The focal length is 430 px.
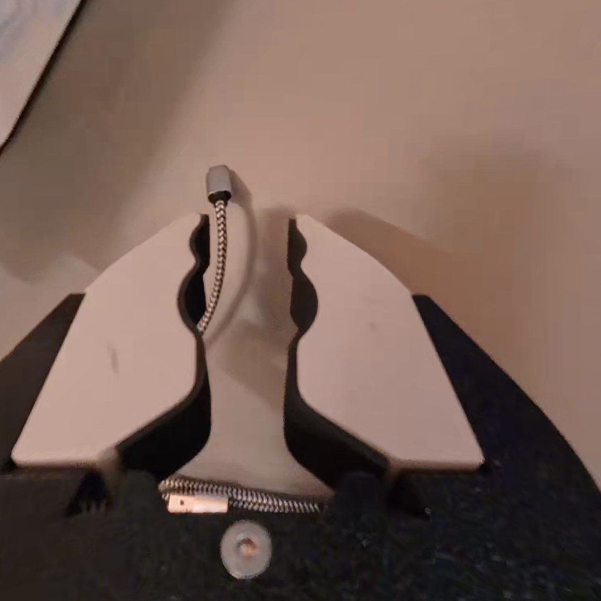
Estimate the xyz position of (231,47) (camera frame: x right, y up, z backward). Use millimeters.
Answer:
(-31, 115, -178)

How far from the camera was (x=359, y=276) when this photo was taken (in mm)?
101

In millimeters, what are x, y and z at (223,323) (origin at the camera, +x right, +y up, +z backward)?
(-38, -10, -206)

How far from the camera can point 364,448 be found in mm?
68

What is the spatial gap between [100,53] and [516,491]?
0.222 meters

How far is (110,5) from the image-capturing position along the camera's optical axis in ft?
0.579

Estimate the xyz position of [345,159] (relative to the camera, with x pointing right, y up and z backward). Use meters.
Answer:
(0.019, 0.063, -0.186)

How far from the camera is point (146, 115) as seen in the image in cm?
18.7

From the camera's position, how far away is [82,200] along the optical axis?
7.75 inches

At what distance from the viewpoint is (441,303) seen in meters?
0.197

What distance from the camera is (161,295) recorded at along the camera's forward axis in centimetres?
9.0

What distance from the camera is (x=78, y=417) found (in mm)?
66

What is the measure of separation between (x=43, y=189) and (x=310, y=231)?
16.0cm

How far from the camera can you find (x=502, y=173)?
0.184 m
